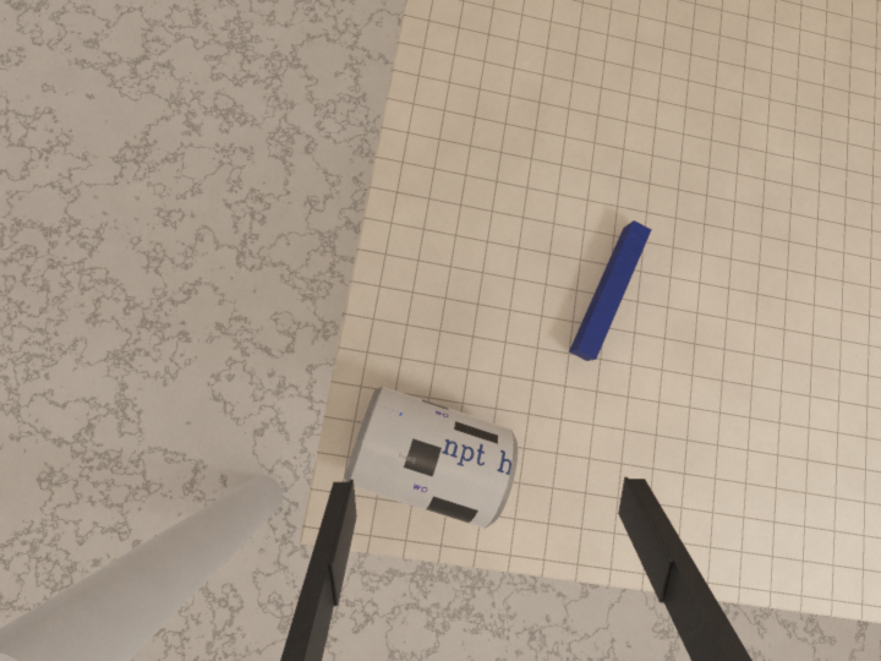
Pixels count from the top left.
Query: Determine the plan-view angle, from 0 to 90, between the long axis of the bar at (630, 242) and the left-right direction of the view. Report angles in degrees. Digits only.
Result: 64
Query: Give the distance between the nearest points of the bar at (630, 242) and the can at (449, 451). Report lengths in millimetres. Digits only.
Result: 89
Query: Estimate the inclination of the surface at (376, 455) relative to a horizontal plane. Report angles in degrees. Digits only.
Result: 12
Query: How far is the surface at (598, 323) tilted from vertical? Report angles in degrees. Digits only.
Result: 90
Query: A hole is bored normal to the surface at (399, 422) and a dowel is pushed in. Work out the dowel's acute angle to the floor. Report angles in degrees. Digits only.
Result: 62
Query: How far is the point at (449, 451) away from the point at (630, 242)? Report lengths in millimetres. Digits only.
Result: 241
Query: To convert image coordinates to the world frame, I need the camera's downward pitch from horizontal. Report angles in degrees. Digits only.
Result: 80
